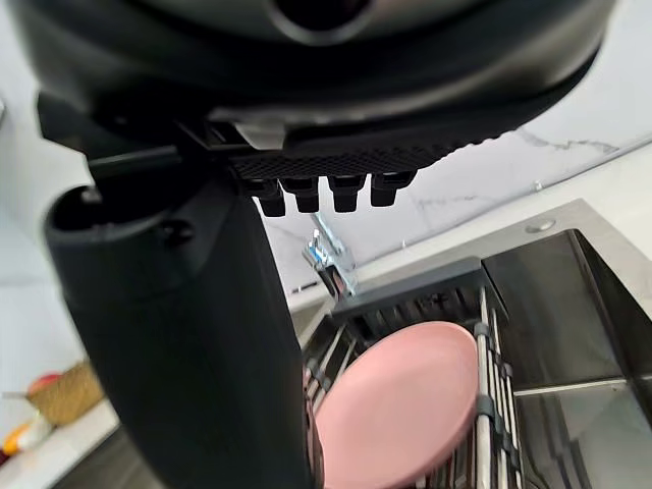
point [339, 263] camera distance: 0.460 m
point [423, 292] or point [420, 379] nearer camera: point [420, 379]
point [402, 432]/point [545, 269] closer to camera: point [402, 432]
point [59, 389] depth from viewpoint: 0.748 m
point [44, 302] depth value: 1.002 m
